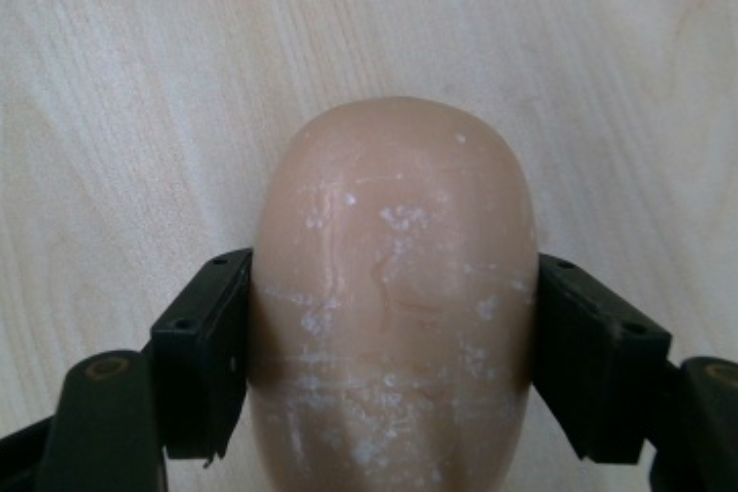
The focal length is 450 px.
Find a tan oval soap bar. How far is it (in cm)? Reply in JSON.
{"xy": [394, 263], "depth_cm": 6.9}
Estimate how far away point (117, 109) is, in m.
0.115
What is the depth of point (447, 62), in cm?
11.7
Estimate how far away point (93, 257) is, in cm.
11.6
